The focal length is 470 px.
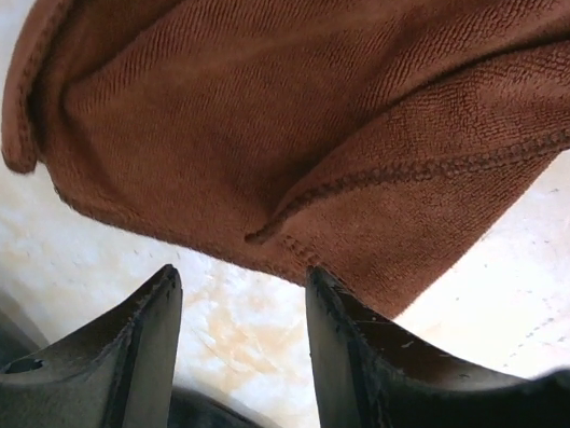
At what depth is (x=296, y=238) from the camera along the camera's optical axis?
178 millimetres

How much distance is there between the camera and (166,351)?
11.1 centimetres

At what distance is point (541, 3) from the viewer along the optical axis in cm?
12.8

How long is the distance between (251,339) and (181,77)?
0.396 feet

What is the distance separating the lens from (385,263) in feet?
0.584

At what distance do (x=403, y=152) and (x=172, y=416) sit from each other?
0.528 feet

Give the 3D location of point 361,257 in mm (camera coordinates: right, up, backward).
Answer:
(28, -16, -179)

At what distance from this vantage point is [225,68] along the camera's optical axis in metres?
0.152

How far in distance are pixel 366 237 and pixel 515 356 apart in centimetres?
9.4

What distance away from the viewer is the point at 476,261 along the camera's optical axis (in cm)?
18.9

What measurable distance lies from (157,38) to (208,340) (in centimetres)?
13.5

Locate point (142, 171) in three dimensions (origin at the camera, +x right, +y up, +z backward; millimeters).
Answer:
(-54, 16, -170)

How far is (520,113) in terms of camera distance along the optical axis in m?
0.145

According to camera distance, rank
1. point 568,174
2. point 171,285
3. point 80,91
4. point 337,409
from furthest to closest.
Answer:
point 568,174, point 80,91, point 171,285, point 337,409

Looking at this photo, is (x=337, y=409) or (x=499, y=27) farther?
(x=499, y=27)

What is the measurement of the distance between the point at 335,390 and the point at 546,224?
0.123m

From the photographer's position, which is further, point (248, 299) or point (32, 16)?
point (248, 299)

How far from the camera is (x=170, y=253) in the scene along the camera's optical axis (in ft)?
0.631

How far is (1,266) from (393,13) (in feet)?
0.622

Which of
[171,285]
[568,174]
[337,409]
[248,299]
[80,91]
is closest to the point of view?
[337,409]

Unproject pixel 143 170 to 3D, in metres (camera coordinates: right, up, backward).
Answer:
(-0.053, 0.016, -0.170)

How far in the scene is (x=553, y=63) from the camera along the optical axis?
0.446 feet

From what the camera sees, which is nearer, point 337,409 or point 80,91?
point 337,409
